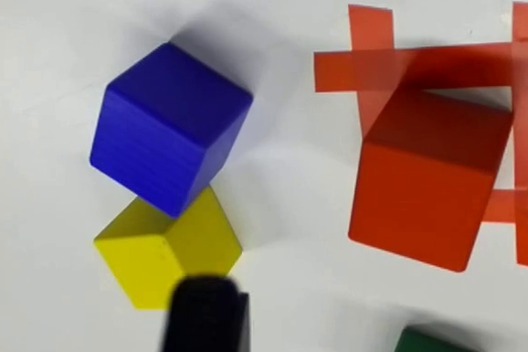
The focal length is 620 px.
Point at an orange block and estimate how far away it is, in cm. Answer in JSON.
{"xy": [436, 142], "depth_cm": 23.0}
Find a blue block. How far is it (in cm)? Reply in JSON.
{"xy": [176, 108], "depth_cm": 27.0}
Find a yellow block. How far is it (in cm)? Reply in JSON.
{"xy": [155, 247], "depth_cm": 31.4}
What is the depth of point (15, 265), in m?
0.472
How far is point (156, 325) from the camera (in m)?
0.449
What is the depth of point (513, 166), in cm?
26.9
